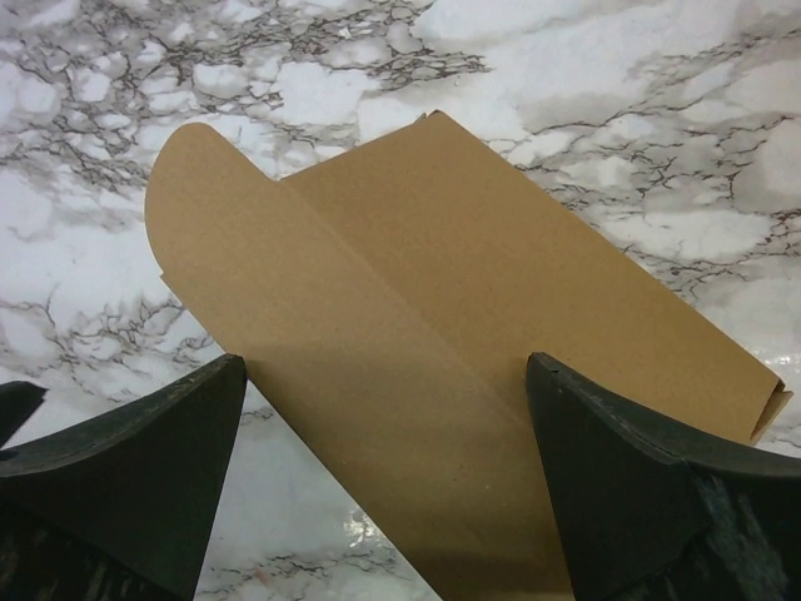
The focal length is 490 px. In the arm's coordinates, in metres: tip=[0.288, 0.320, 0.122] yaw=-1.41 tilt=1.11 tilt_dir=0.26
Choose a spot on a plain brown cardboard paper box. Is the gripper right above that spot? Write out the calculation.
Plain brown cardboard paper box: pixel (384, 284)
Going straight down, the gripper lands at: (383, 368)
Error right in the picture ≈ 0.000 m
Error up in the picture ≈ 0.026 m
Picture right, in the arm's axes = (cos(yaw), sin(yaw)) = (cos(-1.41), sin(-1.41)) = (0.160, -0.987)
Picture up, in the arm's axes = (-sin(yaw), cos(yaw)) = (0.987, 0.160)
Move = error right * picture right + error up * picture up = 0.000 * (0.160, -0.987) + 0.026 * (0.987, 0.160) = (0.026, 0.004) m
Goal = tip + move = (0.288, 0.320) + (0.026, 0.004) = (0.314, 0.324) m
Distance to move = sqrt(0.026^2 + 0.004^2) = 0.026 m
Lined up (within 0.02 m)? 0.026 >= 0.02, so no
